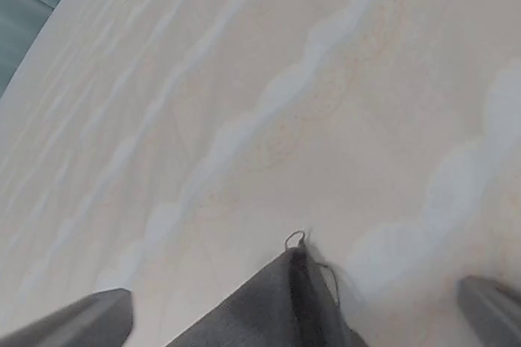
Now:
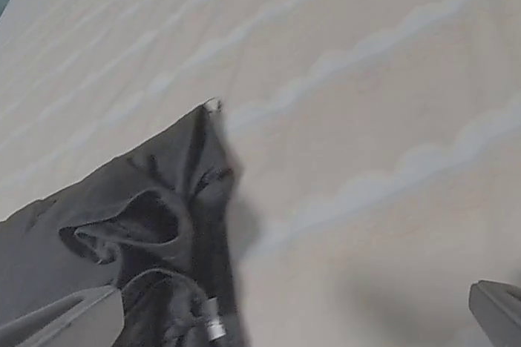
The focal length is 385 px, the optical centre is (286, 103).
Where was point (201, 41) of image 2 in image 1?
[209, 129]
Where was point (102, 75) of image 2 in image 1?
[77, 219]
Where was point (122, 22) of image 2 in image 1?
[88, 135]
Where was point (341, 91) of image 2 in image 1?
out of view
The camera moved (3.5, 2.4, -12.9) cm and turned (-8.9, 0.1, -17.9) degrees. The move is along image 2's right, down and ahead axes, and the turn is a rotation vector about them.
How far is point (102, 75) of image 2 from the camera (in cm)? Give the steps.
In image 1: (77, 219)
Lens distortion: too large to triangulate
Depth by eye ≈ 36.7 cm
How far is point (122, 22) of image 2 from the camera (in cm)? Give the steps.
In image 1: (88, 135)
Lens distortion: too large to triangulate
Depth by eye ≈ 41.1 cm
